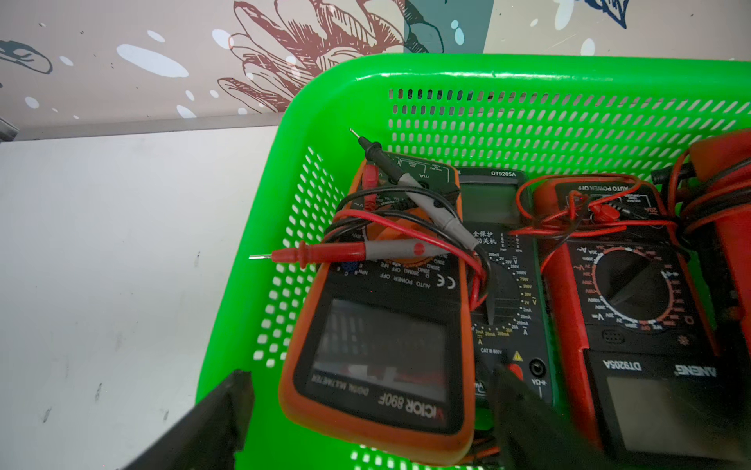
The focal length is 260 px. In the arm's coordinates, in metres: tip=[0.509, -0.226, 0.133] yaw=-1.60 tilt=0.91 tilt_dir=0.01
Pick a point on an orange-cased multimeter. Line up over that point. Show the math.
Orange-cased multimeter: at (386, 345)
Spot straight below the gripper: (373, 376)
Gap right in the image ≈ 0.006 m
Gap up in the image ≈ 0.011 m
Image right, in the arm's axes = (cos(yaw), sin(yaw)) = (cos(-1.60), sin(-1.60)) = (-0.029, -1.000)
Image up, in the arm's axes = (-sin(yaw), cos(yaw)) = (1.000, -0.029)
Move = gap right · image right + gap up · image up = 0.006 · (-0.029, -1.000) + 0.011 · (1.000, -0.029) = (0.011, -0.006) m
Goal = tip + move = (0.509, -0.226) + (0.011, -0.006) = (0.520, -0.232) m
Length of the move = √(0.011² + (-0.006)²) = 0.013 m
Lined up to begin with (within 0.02 m)? 0.013 < 0.02, so yes
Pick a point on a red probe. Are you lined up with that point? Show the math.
Red probe: at (325, 255)
Spot straight below the gripper: (373, 376)
Gap right in the image ≈ -0.022 m
Gap up in the image ≈ 0.048 m
Image right, in the arm's axes = (cos(yaw), sin(yaw)) = (cos(-1.60), sin(-1.60)) = (-0.029, -1.000)
Image up, in the arm's axes = (-sin(yaw), cos(yaw)) = (1.000, -0.029)
Move = gap right · image right + gap up · image up = -0.022 · (-0.029, -1.000) + 0.048 · (1.000, -0.029) = (0.049, 0.021) m
Goal = tip + move = (0.509, -0.226) + (0.049, 0.021) = (0.558, -0.205) m
Length of the move = √(0.049² + 0.021²) = 0.053 m
Lined up (within 0.02 m)? 0.053 ≥ 0.02, so no
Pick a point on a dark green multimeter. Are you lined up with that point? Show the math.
Dark green multimeter: at (500, 252)
Spot straight below the gripper: (373, 376)
Gap right in the image ≈ 0.092 m
Gap up in the image ≈ 0.074 m
Image right, in the arm's axes = (cos(yaw), sin(yaw)) = (cos(-1.60), sin(-1.60)) = (-0.029, -1.000)
Image up, in the arm's axes = (-sin(yaw), cos(yaw)) = (1.000, -0.029)
Move = gap right · image right + gap up · image up = 0.092 · (-0.029, -1.000) + 0.074 · (1.000, -0.029) = (0.071, -0.094) m
Goal = tip + move = (0.509, -0.226) + (0.071, -0.094) = (0.580, -0.320) m
Length of the move = √(0.071² + (-0.094)²) = 0.118 m
Lined up (within 0.02 m)? 0.118 ≥ 0.02, so no
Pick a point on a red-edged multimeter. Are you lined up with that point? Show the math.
Red-edged multimeter: at (634, 293)
Spot straight below the gripper: (373, 376)
Gap right in the image ≈ 0.167 m
Gap up in the image ≈ 0.042 m
Image right, in the arm's axes = (cos(yaw), sin(yaw)) = (cos(-1.60), sin(-1.60)) = (-0.029, -1.000)
Image up, in the arm's axes = (-sin(yaw), cos(yaw)) = (1.000, -0.029)
Move = gap right · image right + gap up · image up = 0.167 · (-0.029, -1.000) + 0.042 · (1.000, -0.029) = (0.037, -0.168) m
Goal = tip + move = (0.509, -0.226) + (0.037, -0.168) = (0.546, -0.394) m
Length of the move = √(0.037² + (-0.168)²) = 0.172 m
Lined up (within 0.02 m)? 0.172 ≥ 0.02, so no
